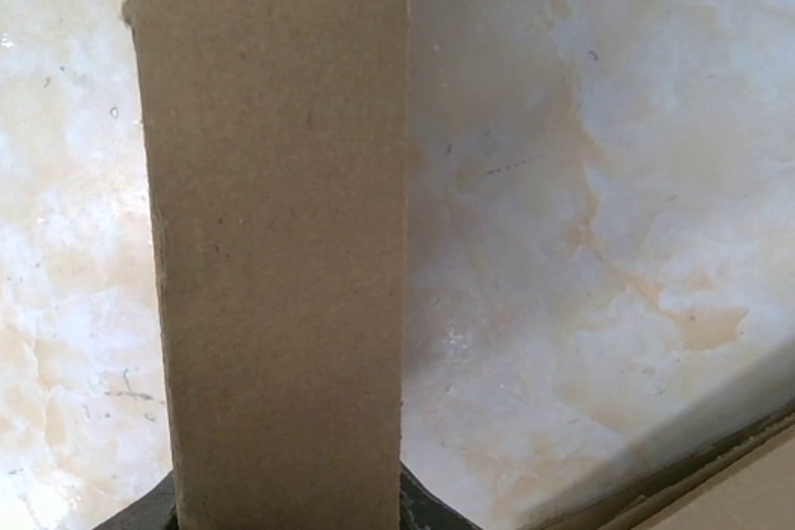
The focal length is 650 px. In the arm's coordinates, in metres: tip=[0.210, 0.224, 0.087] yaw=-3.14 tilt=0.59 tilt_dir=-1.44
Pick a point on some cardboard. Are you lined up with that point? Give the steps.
Cardboard: pixel (271, 70)
Going straight down, the gripper lands at: (296, 450)
Error right in the image ≈ 0.002 m
Error up in the image ≈ 0.072 m
Image right, in the arm's axes = (cos(yaw), sin(yaw)) = (cos(-3.14), sin(-3.14)) = (-1.000, -0.002)
Image up, in the arm's axes = (-sin(yaw), cos(yaw)) = (0.002, -1.000)
Move = error right * image right + error up * image up = 0.002 * (-1.000, -0.002) + 0.072 * (0.002, -1.000) = (-0.002, -0.072) m
New position = tip + move = (0.210, 0.224) + (-0.002, -0.072) = (0.208, 0.152) m
Length of the move = sqrt((-0.002)^2 + (-0.072)^2) = 0.072 m
Lined up (within 0.02 m)? 0.072 >= 0.02, so no
